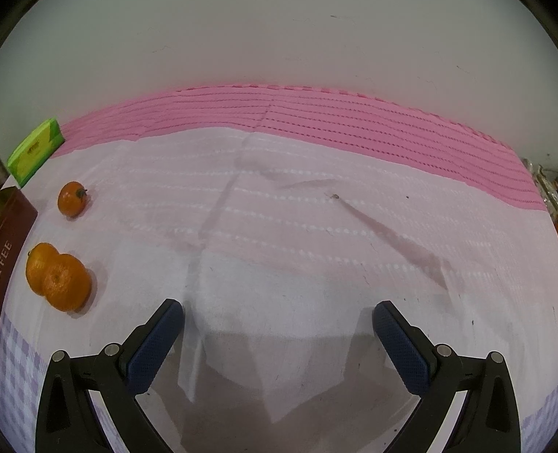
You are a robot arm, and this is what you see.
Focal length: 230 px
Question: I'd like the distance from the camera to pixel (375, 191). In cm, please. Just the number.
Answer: 15.7

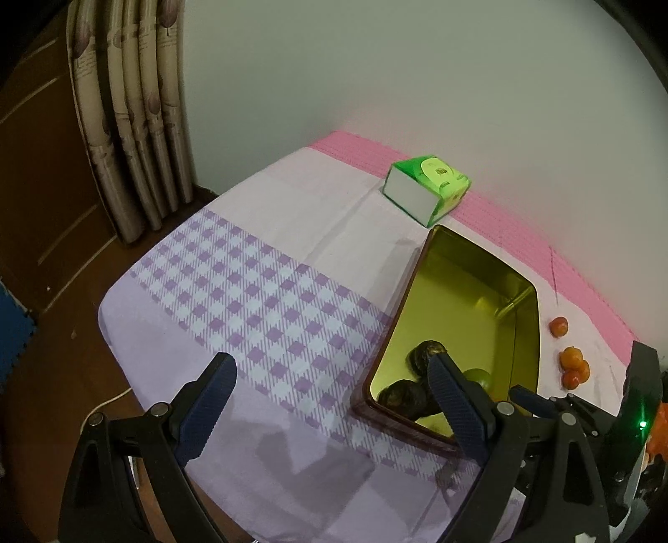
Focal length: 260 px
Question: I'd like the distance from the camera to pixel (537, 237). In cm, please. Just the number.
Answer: 44.2

